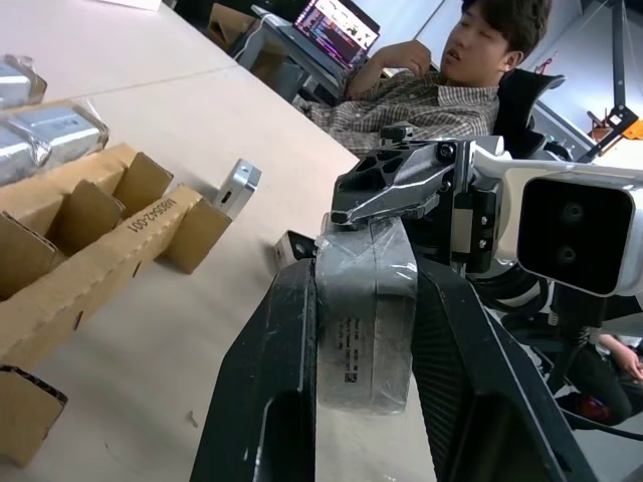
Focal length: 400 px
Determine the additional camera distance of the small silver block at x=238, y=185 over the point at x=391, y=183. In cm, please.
20.4

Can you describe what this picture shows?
It shows a tilted view of a black gripper holding a wrapped silver item over a table, near a cardboard box with dividers, while a person in a checked shirt sits in the background near an open laptop.

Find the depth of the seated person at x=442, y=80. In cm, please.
95.6

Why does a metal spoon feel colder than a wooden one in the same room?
Metal conducts heat away from your hand faster than wood does, so it feels colder even at the same temperature.

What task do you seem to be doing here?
I seem to be moving silver, plastic-wrapped items into or out of a divided cardboard box.

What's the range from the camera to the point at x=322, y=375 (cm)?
9.4

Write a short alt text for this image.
A black robot gripper holds a plastic-wrapped silver object above a pale table, with a cardboard box on the left and a person in a checked shirt behind.

